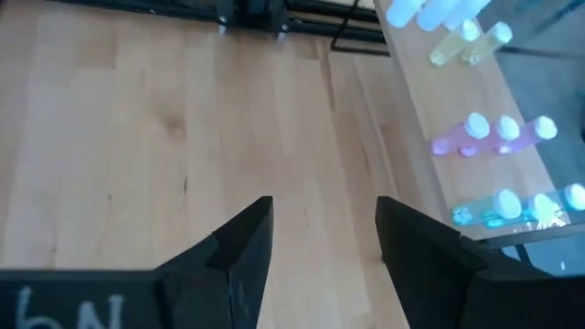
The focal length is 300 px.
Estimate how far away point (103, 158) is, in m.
0.375
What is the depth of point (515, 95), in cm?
218.1
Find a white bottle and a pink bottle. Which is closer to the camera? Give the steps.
White bottle: pixel (427, 18), depth ≈ 42.6 cm
Pink bottle: pixel (470, 132), depth ≈ 30.4 cm
Comparison: 30.4 < 42.6
Answer: pink bottle
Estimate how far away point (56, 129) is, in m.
0.370
